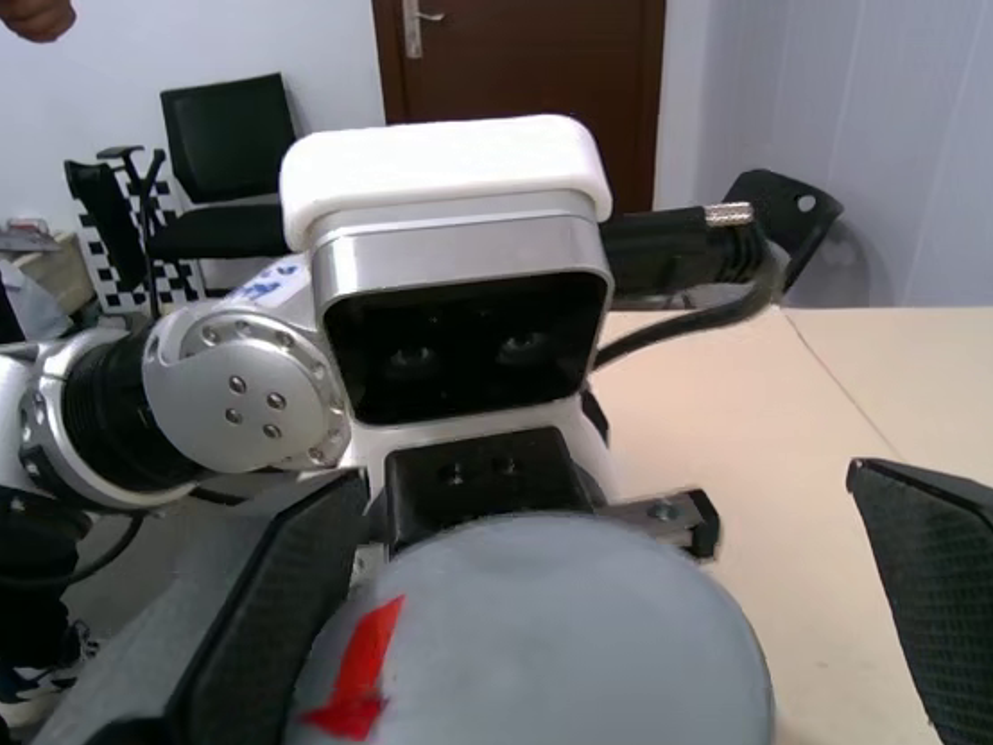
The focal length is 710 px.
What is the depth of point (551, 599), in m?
0.08
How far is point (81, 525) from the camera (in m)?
0.28
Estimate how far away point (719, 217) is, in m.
0.14
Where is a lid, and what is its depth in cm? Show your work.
Location: (536, 688)
Edges: (296, 686), (771, 686)
Size in pixels = 771 - 296 = 475 px
True size ≈ 5.0 cm
Distance = focal length × true size / size in pixels = 710 × 5.0 / 475 = 7.5 cm
